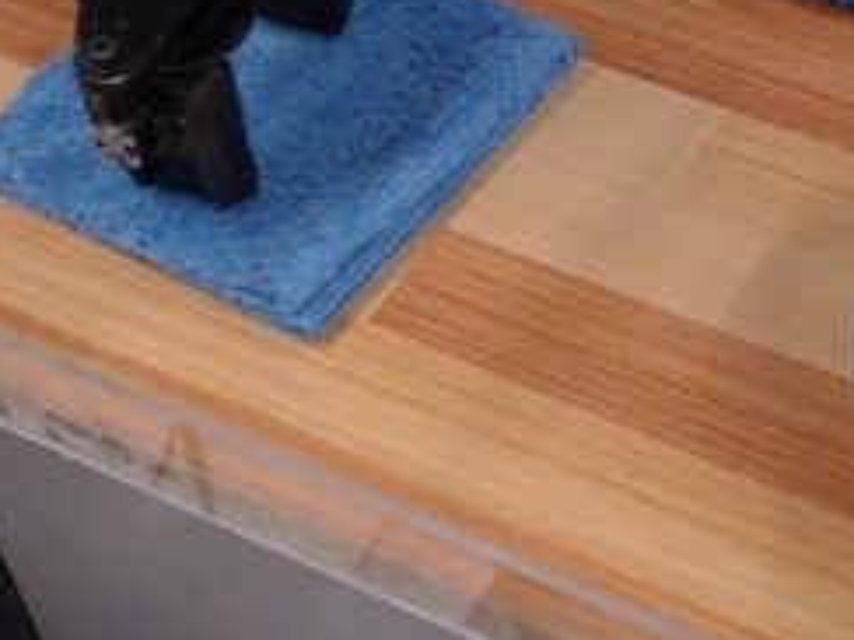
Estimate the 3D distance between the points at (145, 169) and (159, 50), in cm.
4.8
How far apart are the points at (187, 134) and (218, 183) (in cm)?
2.0
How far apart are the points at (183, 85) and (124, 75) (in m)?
0.018
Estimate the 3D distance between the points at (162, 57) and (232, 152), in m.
0.033
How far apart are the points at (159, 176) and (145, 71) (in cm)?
5.0
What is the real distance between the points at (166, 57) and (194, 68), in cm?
0.6
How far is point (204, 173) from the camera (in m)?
0.444
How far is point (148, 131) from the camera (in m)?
0.424
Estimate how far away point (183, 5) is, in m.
0.417
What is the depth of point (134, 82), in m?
0.424
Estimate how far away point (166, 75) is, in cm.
42.3
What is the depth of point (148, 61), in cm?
42.2
